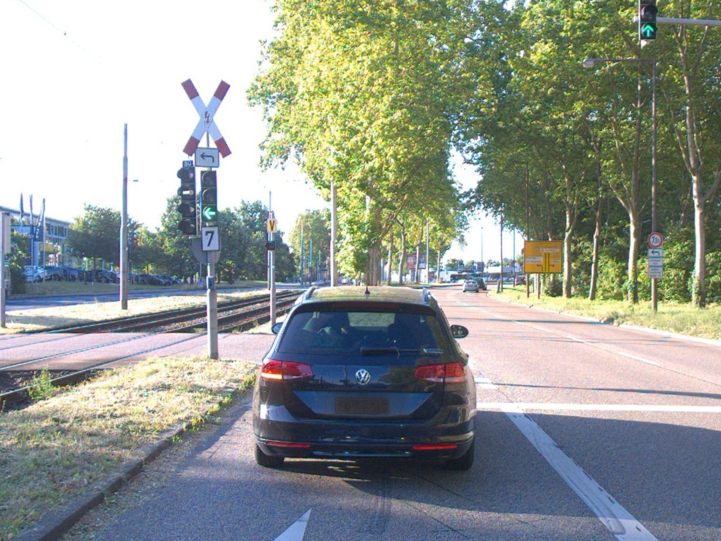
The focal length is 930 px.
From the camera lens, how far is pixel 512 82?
49.0 meters

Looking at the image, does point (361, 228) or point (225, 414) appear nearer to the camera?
point (225, 414)

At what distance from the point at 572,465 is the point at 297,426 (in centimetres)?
256

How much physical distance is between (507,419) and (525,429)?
86 cm

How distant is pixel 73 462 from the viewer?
7.08 meters

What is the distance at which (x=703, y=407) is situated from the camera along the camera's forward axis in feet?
37.7

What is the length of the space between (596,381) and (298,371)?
876 centimetres

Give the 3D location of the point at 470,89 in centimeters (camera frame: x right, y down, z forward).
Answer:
(423, -663, 3567)

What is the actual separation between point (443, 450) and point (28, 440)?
3574mm

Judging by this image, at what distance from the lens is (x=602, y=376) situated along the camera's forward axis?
15.3 meters

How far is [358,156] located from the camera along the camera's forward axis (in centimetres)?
4194

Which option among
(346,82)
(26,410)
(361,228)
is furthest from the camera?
(361,228)

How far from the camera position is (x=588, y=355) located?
65.2ft

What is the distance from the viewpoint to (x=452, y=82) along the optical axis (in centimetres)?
3564

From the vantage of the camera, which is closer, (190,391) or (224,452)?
(224,452)

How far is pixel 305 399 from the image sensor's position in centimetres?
672

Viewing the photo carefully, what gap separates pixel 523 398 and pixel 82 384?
600 centimetres

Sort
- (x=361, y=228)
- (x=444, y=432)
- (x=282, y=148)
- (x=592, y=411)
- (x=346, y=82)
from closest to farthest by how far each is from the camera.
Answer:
1. (x=444, y=432)
2. (x=592, y=411)
3. (x=346, y=82)
4. (x=361, y=228)
5. (x=282, y=148)

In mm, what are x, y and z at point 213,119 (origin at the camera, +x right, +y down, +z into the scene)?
(-2419, -2383, 15557)

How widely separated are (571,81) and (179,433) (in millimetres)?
45322

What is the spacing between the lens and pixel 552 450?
8.55 metres

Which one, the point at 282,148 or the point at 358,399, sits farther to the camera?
the point at 282,148

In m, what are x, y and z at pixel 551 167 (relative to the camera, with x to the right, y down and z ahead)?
(15.69, -8.08, 75.95)
